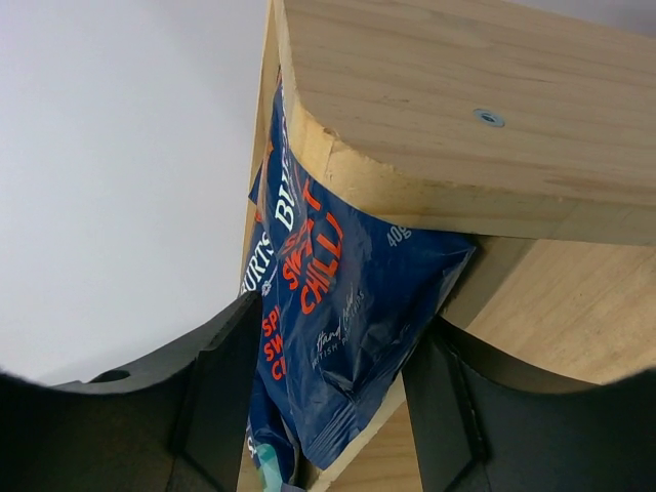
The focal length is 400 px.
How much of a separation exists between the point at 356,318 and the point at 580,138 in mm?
88

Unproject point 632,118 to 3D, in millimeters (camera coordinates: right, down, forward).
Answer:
(108, -48, 143)

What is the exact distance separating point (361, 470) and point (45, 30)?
1.699 feet

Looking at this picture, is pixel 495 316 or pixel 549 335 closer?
pixel 549 335

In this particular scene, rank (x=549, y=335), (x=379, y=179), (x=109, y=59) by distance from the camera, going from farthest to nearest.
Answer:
(x=109, y=59) → (x=549, y=335) → (x=379, y=179)

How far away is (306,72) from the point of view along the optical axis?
0.364 feet

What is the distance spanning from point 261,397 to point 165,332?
452 millimetres

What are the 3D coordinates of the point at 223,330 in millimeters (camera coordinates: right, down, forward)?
(-29, 21, 106)

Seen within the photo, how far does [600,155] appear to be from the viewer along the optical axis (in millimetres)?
116

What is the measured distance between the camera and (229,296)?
2.135 ft

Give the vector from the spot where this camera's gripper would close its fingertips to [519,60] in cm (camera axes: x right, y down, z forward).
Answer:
(7.6, -9.5, 0.9)

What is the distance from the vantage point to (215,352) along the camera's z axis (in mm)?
93

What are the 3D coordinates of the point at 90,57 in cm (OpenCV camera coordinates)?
(-23.3, -18.6, 38.3)

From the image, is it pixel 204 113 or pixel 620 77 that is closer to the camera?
pixel 620 77

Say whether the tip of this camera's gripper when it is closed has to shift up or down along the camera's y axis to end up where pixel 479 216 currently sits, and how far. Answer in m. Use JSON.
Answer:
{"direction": "up", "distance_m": 0.028}

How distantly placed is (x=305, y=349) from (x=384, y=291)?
61 mm

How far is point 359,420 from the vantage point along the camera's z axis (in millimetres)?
140

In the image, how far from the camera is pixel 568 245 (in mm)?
340

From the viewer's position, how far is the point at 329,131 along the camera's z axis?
0.093 metres

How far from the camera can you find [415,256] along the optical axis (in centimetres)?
10.6

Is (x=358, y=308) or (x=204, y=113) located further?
(x=204, y=113)

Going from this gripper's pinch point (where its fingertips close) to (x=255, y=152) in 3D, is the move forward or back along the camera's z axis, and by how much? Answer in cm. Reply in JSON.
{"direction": "forward", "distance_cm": 14.4}

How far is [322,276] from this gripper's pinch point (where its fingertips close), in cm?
1.0

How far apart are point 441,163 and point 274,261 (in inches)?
7.69

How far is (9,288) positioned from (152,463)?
67.6cm

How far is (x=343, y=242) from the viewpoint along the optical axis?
0.432ft

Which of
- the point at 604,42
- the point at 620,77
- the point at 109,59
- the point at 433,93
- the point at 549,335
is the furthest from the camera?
the point at 109,59
